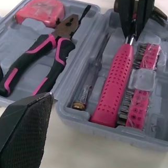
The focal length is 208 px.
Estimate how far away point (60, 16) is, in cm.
29.9
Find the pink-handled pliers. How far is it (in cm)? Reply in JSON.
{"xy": [30, 61], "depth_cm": 24.2}
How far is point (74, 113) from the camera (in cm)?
19.7
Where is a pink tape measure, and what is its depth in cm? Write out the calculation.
Position in the image: (41, 11)
Edges: (20, 8), (64, 14)
Size in pixels = sqrt((64 - 20)^2 + (14 - 8)^2) = 44 px
True size ≈ 6.3 cm
Distance = focal length * true size / size in pixels = 208 * 6.3 / 44 = 29.8 cm
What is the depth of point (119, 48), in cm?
25.6
